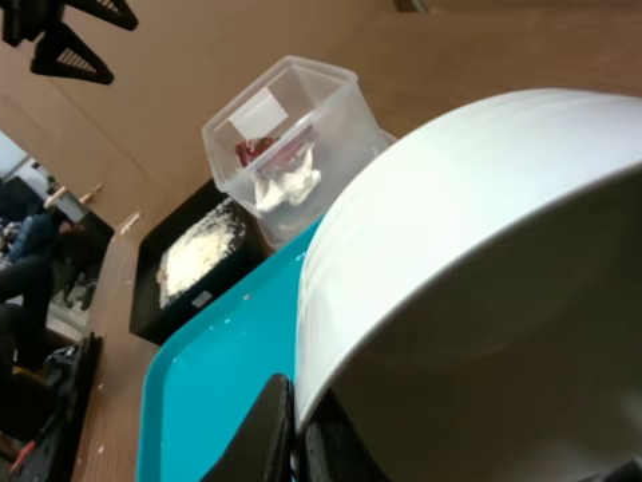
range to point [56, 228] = 318.5 centimetres
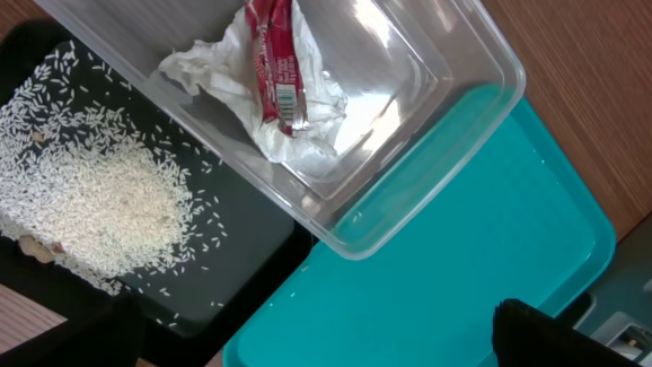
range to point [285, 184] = 33.8 centimetres
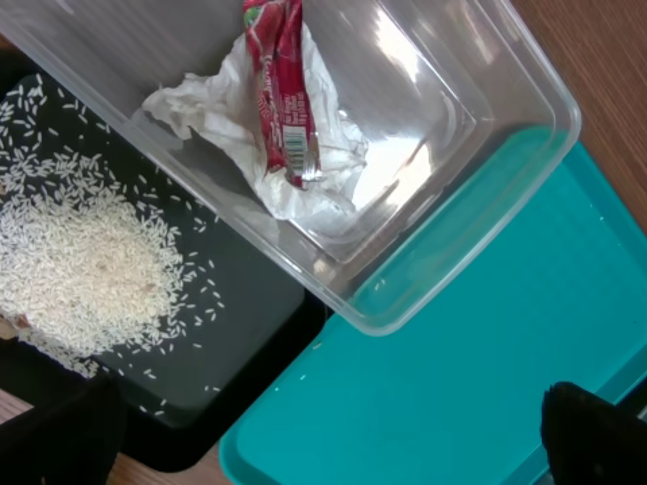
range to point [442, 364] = 40.4 centimetres
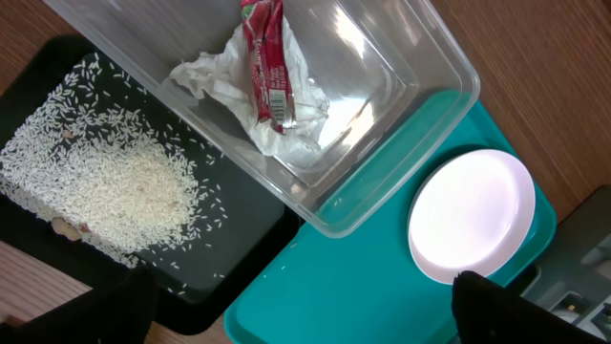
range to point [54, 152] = 29.3 centimetres
